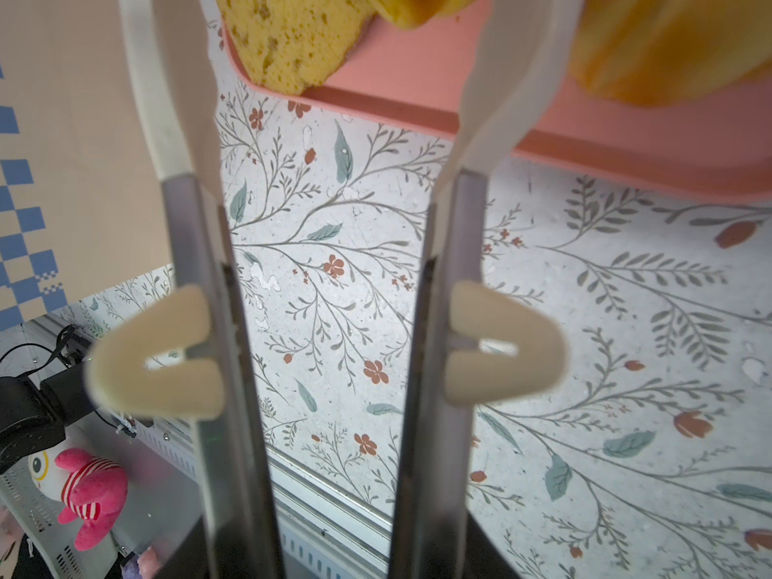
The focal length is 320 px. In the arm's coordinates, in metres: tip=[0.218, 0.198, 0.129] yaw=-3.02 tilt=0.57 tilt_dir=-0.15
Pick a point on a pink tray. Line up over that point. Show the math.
Pink tray: pixel (718, 149)
Spot straight below the gripper: (438, 316)
Gap right in the image ≈ 0.092 m
Gap up in the image ≈ 0.083 m
Image right, in the arm's axes = (cos(yaw), sin(yaw)) = (cos(-3.02), sin(-3.02)) = (-0.993, -0.121)
Image up, in the arm's axes = (-sin(yaw), cos(yaw)) = (0.121, -0.993)
Move = gap right × image right + gap up × image up = 0.092 × (-0.993, -0.121) + 0.083 × (0.121, -0.993) = (-0.081, -0.094) m
New position = tip + move = (0.218, 0.198) + (-0.081, -0.094) = (0.137, 0.104) m
Length of the move = √((-0.081)² + (-0.094)²) = 0.124 m
Lined up already (within 0.02 m)? 0.124 ≥ 0.02, so no
